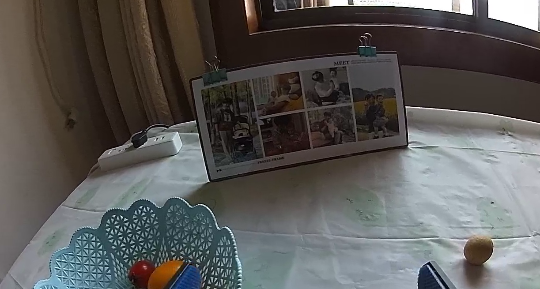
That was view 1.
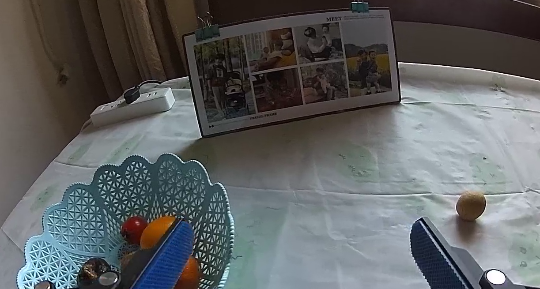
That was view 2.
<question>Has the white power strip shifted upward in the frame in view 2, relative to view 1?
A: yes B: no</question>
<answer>A</answer>
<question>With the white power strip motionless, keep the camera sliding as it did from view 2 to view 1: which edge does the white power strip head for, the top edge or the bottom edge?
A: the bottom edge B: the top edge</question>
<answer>A</answer>
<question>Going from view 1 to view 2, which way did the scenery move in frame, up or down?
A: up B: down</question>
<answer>A</answer>
